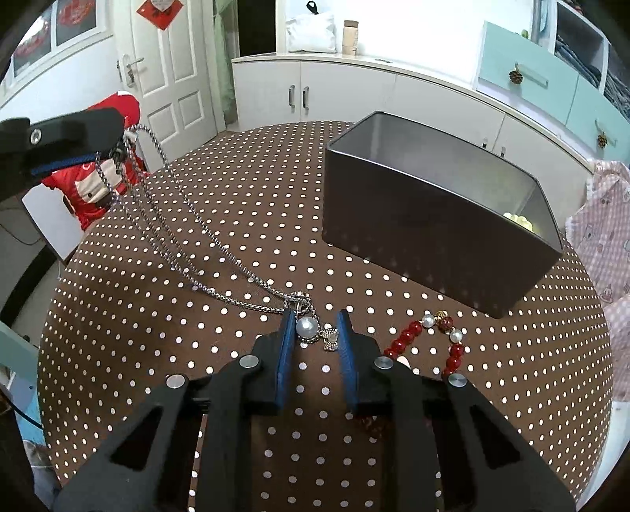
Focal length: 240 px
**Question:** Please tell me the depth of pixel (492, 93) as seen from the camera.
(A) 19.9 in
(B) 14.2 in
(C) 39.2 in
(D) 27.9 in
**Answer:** (A)

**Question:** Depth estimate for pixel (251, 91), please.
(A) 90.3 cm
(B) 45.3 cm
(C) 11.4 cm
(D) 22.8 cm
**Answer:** (A)

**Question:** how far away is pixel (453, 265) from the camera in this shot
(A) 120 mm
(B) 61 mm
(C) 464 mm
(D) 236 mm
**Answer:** (A)

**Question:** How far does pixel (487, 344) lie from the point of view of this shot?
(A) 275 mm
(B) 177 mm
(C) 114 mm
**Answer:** (C)

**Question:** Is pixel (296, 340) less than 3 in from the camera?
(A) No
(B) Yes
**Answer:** (A)

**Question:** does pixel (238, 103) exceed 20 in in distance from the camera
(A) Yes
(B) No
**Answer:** (A)

